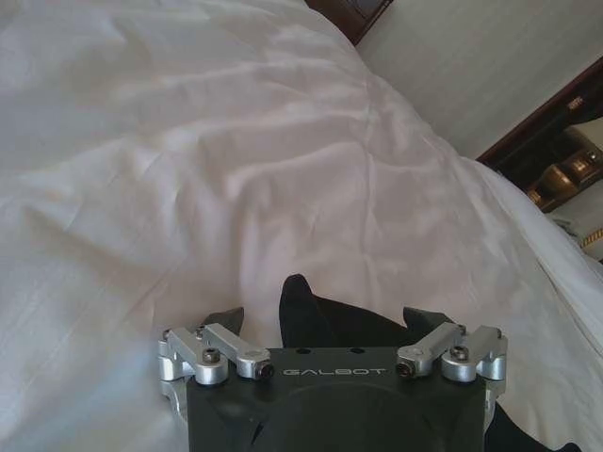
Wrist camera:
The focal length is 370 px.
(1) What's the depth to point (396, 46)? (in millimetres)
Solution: 2962 millimetres.
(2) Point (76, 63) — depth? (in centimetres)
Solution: 23.4 centimetres.
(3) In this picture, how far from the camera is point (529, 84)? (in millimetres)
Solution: 3016 millimetres.
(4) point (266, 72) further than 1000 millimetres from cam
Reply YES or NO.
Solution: NO.
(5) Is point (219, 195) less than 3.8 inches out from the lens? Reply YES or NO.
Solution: NO.
